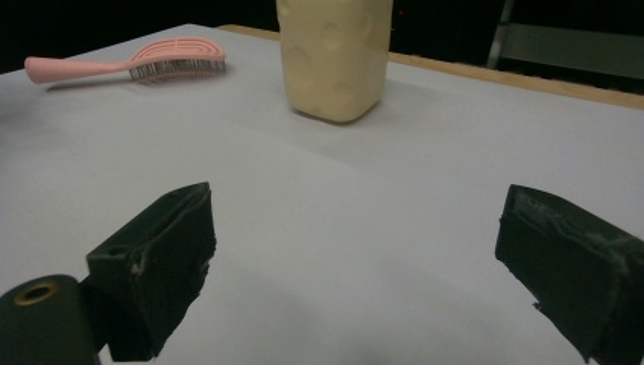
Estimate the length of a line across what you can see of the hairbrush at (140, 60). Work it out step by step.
True span ≈ 22.4 cm
Opposite edges: (26, 71), (223, 53)
Span in pixels = √((223 - 26)² + (71 - 53)²) = 198 px
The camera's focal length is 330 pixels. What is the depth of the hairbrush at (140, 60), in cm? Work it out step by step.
Depth = focal length · true span / span in pixels = 330 · 22.4 / 198 = 37.3 cm
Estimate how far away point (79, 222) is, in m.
0.224
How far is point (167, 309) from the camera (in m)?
0.068
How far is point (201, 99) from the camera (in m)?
0.370
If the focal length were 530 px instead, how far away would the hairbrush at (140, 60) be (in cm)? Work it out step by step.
Depth = focal length · true span / span in pixels = 530 · 22.4 / 198 = 60.0 cm
